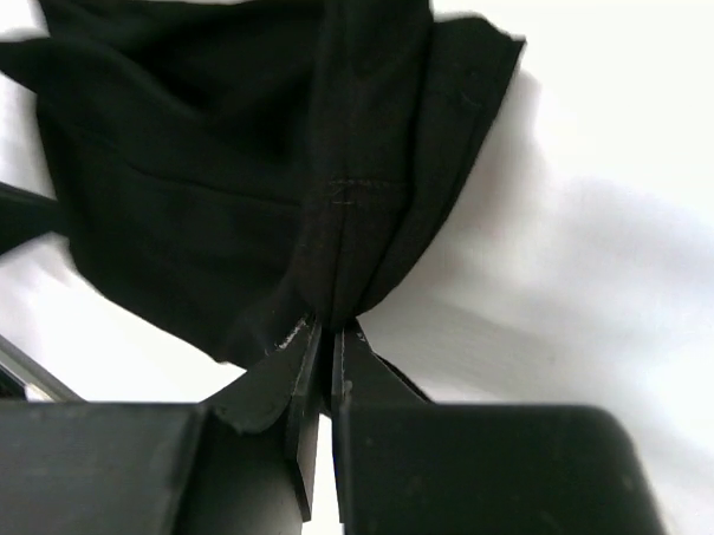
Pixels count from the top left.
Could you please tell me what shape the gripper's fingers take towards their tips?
Tapered, narrowing towards the tips
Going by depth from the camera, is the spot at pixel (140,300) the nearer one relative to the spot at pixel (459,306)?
No.
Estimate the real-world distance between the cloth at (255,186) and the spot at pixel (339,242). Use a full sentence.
A straight line from the cloth at (255,186) to the spot at pixel (339,242) would be 0.094 m long.
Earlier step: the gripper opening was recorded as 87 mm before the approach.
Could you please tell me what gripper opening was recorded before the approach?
87 mm
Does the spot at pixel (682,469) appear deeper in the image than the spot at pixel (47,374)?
No.
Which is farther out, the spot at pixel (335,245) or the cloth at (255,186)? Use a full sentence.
Between the spot at pixel (335,245) and the cloth at (255,186), the one lying at greater depth is the cloth at (255,186).
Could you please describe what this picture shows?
A dark gripper is pinching a piece of black fabric with stitched seams above a white surface.
